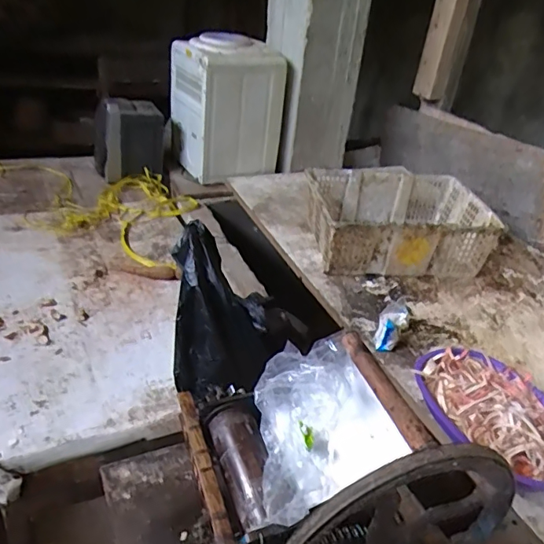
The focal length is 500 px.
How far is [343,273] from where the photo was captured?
1.306m

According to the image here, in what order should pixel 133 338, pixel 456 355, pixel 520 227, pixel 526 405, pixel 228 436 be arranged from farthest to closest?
pixel 520 227 → pixel 133 338 → pixel 456 355 → pixel 526 405 → pixel 228 436

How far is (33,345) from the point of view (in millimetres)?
1026

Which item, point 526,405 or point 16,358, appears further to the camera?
point 16,358

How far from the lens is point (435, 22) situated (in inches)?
69.41

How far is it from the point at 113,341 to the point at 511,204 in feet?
4.261

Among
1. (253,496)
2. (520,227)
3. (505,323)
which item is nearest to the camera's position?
(253,496)

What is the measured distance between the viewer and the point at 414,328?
3.719 feet

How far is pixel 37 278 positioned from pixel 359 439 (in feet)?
3.170

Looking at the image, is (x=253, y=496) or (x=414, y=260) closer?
(x=253, y=496)

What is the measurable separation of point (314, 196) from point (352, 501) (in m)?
1.086

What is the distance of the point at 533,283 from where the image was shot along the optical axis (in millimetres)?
1382

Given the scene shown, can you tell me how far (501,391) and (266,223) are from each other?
819 mm

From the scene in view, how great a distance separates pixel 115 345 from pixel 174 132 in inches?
41.17

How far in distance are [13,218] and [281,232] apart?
0.767 metres

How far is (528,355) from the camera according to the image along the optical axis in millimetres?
1122

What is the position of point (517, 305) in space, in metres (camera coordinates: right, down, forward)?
(0.620, 0.084, 1.280)

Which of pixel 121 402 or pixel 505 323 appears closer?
pixel 121 402

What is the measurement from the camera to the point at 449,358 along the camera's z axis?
94.8cm

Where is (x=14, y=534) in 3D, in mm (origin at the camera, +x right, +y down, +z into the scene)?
(-475, 485, 922)

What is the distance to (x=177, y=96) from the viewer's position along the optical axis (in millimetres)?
1755

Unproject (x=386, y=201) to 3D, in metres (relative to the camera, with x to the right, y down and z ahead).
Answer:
(0.345, -0.213, 1.521)

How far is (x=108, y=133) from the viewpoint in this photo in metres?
1.823
